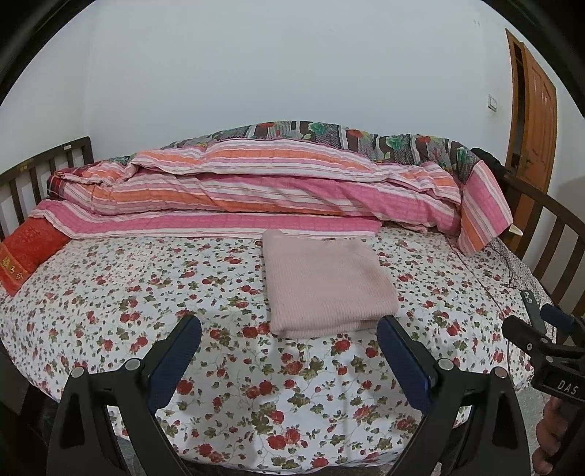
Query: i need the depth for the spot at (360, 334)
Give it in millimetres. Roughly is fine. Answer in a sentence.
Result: I'd estimate 310 mm.
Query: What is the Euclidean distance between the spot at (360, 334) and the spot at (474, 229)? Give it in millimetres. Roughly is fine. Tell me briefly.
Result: About 536 mm, straight-line.
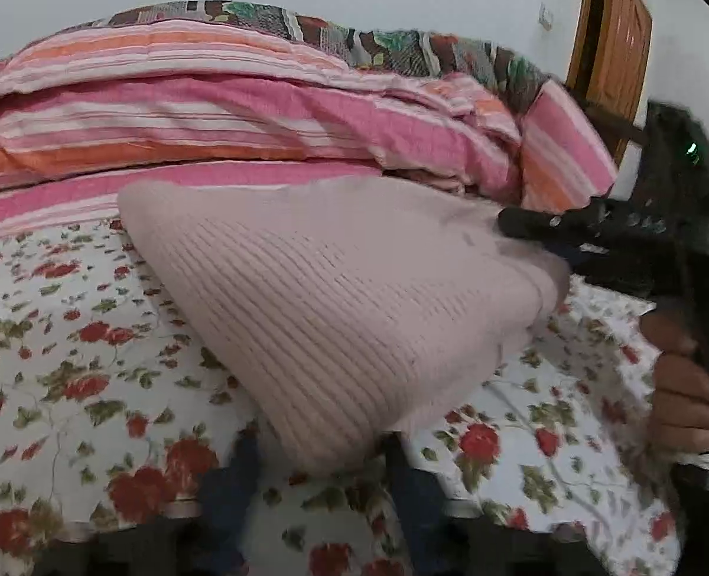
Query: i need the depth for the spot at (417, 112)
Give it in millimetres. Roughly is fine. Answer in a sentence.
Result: I'd estimate 508 mm.
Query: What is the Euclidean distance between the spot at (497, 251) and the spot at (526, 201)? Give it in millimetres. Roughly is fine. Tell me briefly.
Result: About 508 mm, straight-line.
